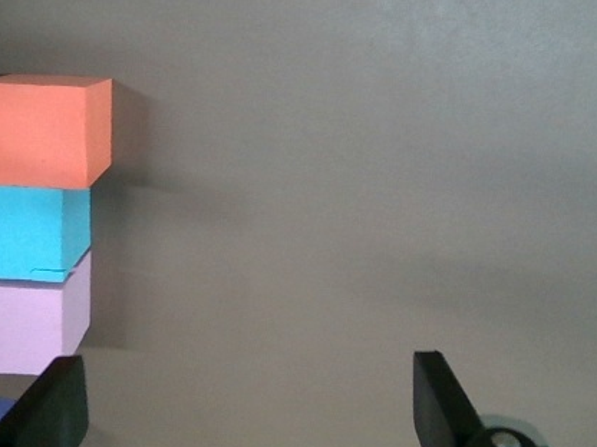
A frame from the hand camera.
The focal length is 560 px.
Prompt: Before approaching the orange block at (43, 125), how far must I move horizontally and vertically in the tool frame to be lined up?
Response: Left by 12.5 cm, then up by 6.2 cm.

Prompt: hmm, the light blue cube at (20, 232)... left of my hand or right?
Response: Left.

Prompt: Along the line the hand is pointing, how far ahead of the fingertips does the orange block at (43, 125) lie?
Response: 15.8 cm.

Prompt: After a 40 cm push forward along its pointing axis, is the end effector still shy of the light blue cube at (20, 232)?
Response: No.

